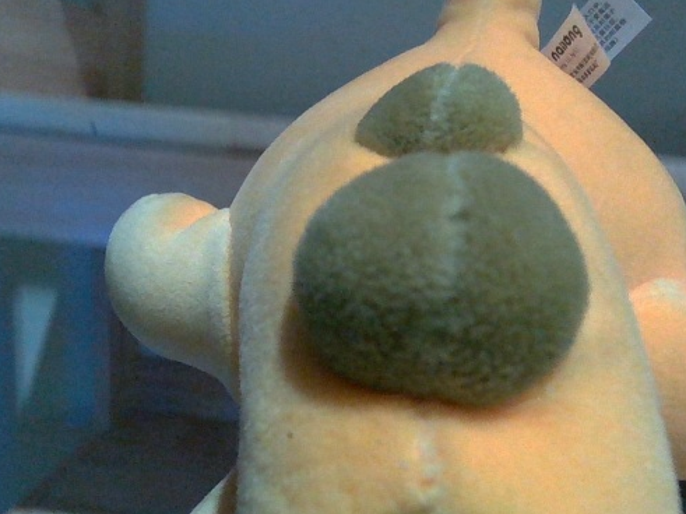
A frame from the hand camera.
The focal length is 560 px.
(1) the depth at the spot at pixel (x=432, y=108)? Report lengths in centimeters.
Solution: 7.1
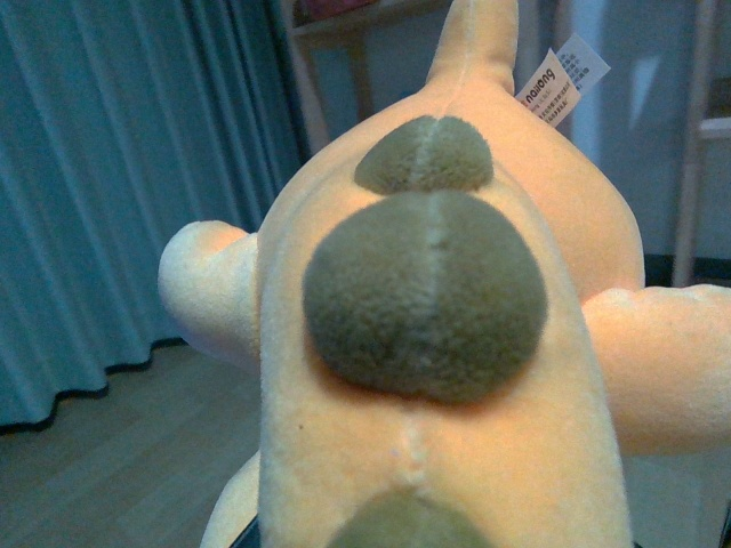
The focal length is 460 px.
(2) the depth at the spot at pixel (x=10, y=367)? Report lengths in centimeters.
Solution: 107.5
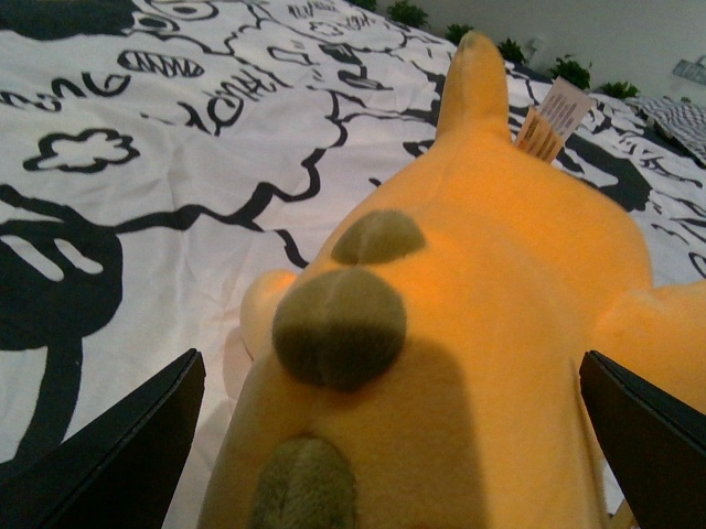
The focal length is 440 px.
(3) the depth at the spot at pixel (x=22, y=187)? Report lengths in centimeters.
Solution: 24.4
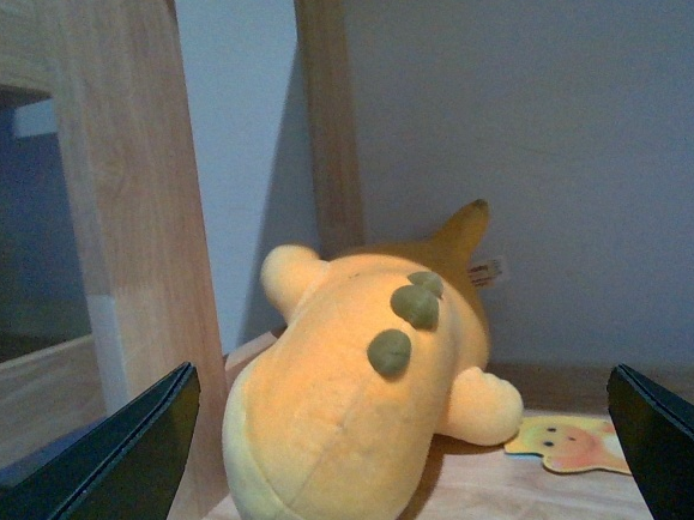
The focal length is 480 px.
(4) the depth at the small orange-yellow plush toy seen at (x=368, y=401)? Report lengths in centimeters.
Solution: 19.0
